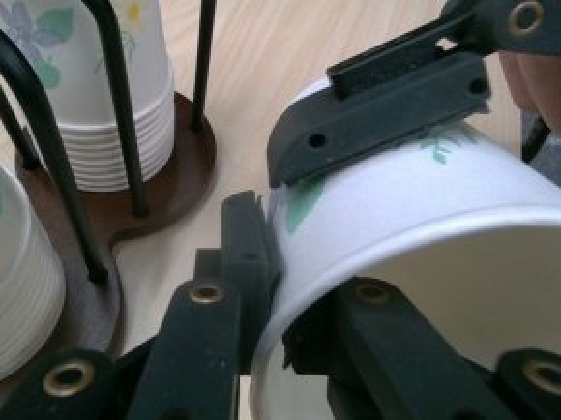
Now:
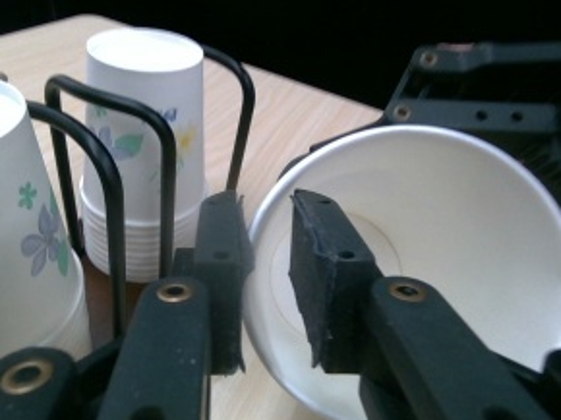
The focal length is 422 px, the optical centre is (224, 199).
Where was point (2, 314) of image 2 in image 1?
out of view
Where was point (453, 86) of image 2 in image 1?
out of view
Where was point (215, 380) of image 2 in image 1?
hidden
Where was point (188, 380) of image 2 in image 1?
on the gripper
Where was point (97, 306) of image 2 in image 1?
[62, 226]
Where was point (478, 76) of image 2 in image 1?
out of view
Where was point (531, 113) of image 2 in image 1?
out of view
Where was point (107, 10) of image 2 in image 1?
out of view
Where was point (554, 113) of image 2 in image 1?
out of view
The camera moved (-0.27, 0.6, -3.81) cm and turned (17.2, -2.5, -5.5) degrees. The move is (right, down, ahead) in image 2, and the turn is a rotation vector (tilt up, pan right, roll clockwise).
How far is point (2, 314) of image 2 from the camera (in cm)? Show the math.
In image 1: out of view, so can't triangulate
Depth: about 13.3 cm
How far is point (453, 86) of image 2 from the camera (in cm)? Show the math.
In image 1: out of view, so can't triangulate
Depth: about 14.0 cm
